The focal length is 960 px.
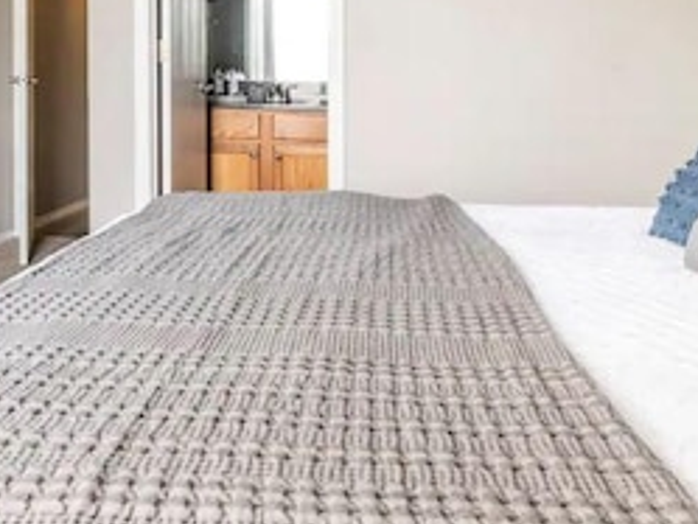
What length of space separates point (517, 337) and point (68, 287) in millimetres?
629

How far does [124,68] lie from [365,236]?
2.09 meters

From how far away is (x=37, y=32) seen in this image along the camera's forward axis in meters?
5.95

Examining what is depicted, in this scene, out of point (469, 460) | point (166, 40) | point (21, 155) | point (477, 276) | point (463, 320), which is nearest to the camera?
point (469, 460)

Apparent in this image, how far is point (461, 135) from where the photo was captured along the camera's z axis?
3.84m

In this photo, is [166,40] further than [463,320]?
Yes

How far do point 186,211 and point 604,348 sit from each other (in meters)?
1.27

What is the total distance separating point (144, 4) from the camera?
3.65 meters

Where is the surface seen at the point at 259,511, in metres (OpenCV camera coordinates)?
(-0.07, 0.17, 0.69)

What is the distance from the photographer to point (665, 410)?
39.5 inches

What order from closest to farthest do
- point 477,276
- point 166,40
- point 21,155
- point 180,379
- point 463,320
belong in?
point 180,379, point 463,320, point 477,276, point 166,40, point 21,155

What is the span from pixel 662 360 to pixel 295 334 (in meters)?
0.42

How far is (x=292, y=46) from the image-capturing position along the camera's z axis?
5.75 meters

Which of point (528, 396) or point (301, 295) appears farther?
point (301, 295)

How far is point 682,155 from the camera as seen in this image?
12.8 feet

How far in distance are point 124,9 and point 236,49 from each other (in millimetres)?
2153

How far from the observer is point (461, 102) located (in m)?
3.82

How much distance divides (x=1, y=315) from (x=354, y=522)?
0.67 meters

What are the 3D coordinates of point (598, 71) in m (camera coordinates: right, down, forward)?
(0.96, -0.76, 3.84)

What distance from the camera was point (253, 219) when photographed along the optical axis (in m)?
2.15

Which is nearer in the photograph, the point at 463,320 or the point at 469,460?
the point at 469,460

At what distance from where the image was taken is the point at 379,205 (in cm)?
247

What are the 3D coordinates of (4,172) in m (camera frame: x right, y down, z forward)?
(-2.04, -0.53, 5.43)
